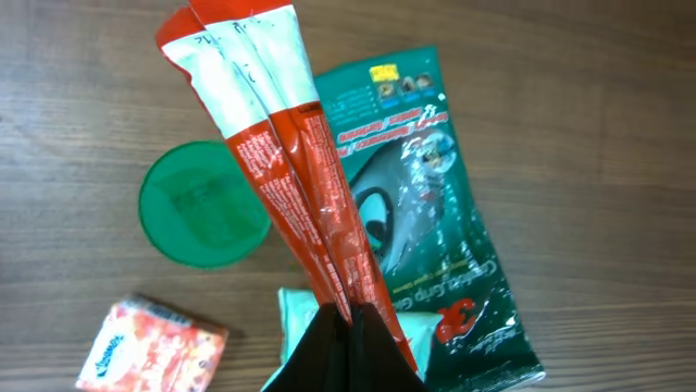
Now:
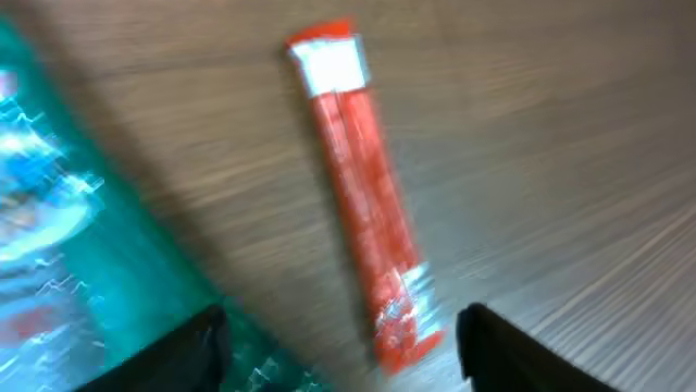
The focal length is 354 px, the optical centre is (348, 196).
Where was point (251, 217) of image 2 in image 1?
[488, 190]
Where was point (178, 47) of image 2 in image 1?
[483, 110]
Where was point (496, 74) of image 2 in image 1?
[626, 163]
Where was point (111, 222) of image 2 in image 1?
[459, 173]
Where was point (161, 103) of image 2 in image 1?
[471, 132]
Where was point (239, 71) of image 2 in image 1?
[502, 127]
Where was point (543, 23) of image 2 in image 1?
[671, 141]
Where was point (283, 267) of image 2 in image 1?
[492, 216]
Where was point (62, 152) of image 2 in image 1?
[453, 144]
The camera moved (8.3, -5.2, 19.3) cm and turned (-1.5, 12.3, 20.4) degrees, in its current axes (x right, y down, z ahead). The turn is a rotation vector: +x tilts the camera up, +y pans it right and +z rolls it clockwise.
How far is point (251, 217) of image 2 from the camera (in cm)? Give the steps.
In image 1: (488, 190)
Lens distortion: small
Without the rotation = (488, 190) rotated by (1.5, -12.3, -20.4) degrees = (396, 149)
Parallax in x = 396 - 251 = 145 px
Pixels from centre = 396 - 348 = 48 px
Depth = (focal length * move right - pixels from centre * move ahead) / parallax = (354 * 8.3 - 48 * 19.3) / 145 = (2938.2 - 926.4) / 145 = 2011.8 / 145 = 13.9 cm
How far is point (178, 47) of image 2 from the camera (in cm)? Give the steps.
In image 1: (483, 110)
Lens distortion: small
Without the rotation = (483, 110) rotated by (1.5, -12.3, -20.4) degrees = (366, 77)
Parallax in x = 366 - 178 = 188 px
Pixels from centre = 366 - 348 = 18 px
Depth = (focal length * move right - pixels from centre * move ahead) / parallax = (354 * 8.3 - 18 * 19.3) / 188 = (2938.2 - 347.4) / 188 = 2590.8 / 188 = 13.8 cm
